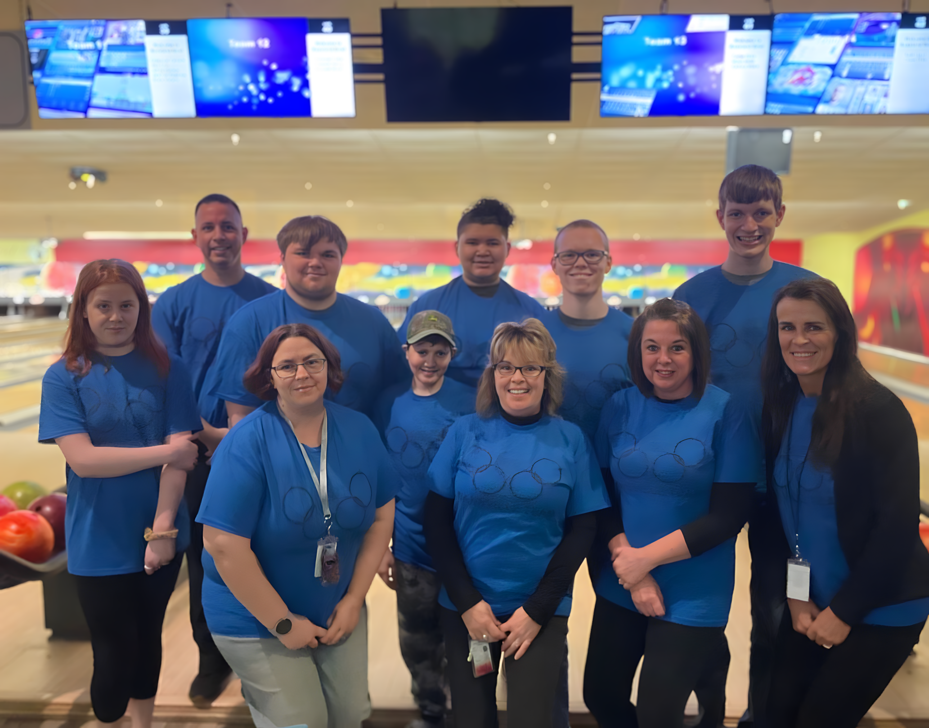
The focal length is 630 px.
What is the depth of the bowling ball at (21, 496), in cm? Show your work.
Edge pixels: (1, 490), (46, 493)
Actual size ≈ 16.3 cm
Size in pixels = √((46 - 1)² + (493 - 490)²) = 45 px
Distance from the camera = focal length · actual size / size in pixels = 630 · 16.3 / 45 = 228.2 cm
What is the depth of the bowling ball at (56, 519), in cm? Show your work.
Edge pixels: (55, 493), (53, 552)
Actual size ≈ 19.2 cm
Size in pixels = √((55 - 53)² + (552 - 493)²) = 59 px
Distance from the camera = focal length · actual size / size in pixels = 630 · 19.2 / 59 = 205.0 cm
